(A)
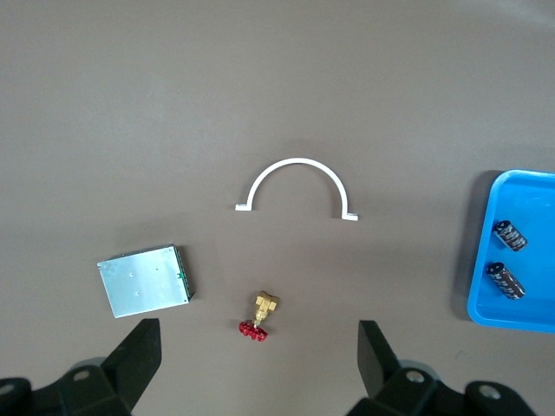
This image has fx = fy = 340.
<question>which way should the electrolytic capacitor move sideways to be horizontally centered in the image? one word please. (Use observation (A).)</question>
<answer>left</answer>
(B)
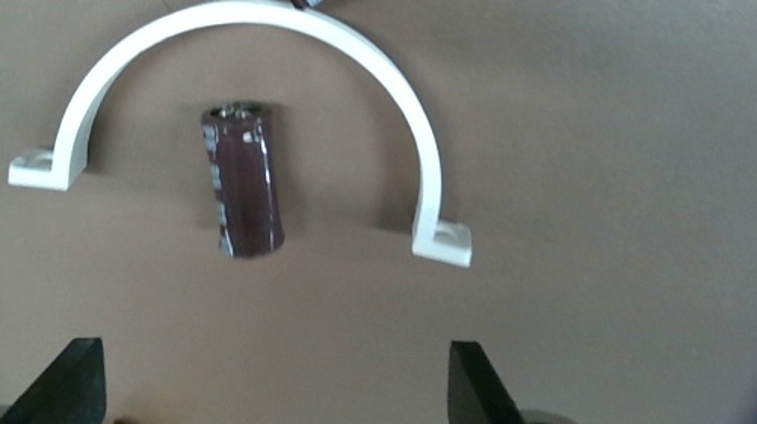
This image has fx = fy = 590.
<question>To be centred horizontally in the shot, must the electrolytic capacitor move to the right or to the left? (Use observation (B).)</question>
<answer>right</answer>
